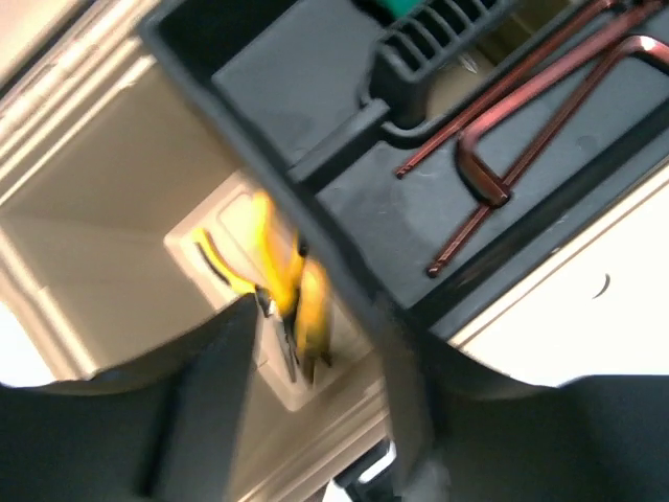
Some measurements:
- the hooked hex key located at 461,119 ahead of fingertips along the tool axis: 104 millimetres
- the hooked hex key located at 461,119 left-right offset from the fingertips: 70 millimetres to the right
